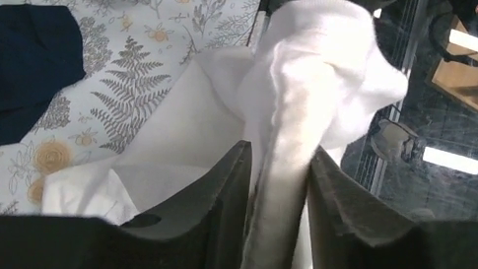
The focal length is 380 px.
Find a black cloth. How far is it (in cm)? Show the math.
Pixel: (22, 50)
Edge pixels: (24, 5), (24, 135)
Size in pixels = 135 - 5 = 130 px
Real size: about 15.3 cm
Depth = focal length * real size / size in pixels = 380 * 15.3 / 130 = 44.7 cm
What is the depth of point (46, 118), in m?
0.456
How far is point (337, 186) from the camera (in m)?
0.095
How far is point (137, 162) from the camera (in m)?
0.472
